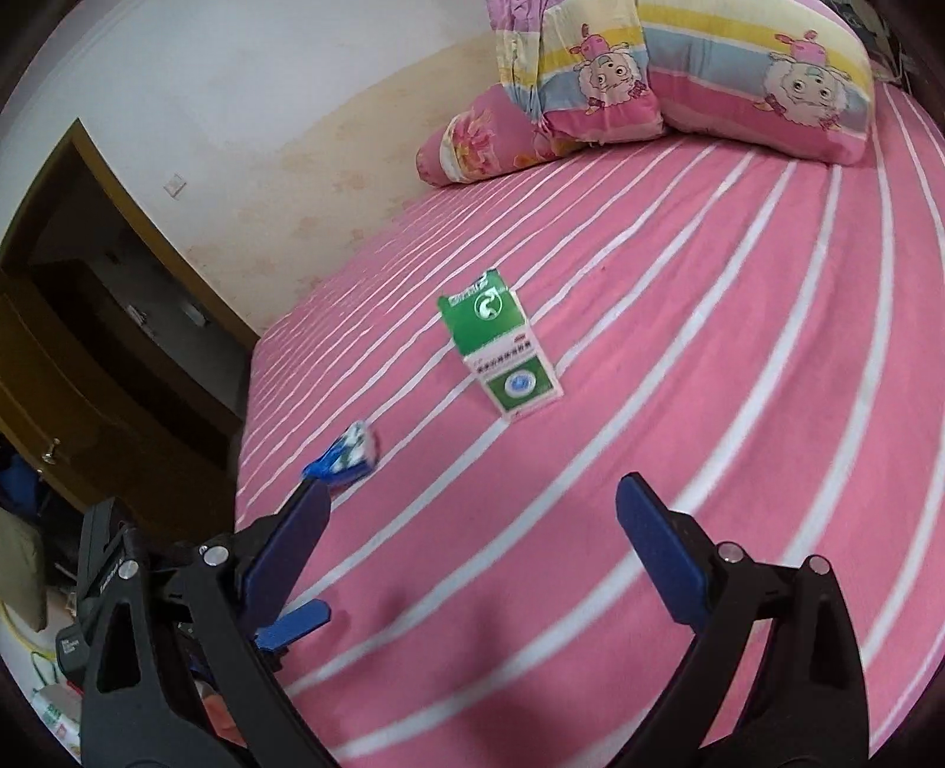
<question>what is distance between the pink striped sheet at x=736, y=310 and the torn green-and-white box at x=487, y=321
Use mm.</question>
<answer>171 mm.</answer>
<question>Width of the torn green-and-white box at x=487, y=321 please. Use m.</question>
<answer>0.042 m.</answer>
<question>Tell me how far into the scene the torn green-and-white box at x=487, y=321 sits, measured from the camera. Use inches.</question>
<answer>8.0 in.</answer>
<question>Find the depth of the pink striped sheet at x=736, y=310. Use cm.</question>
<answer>19.7 cm.</answer>
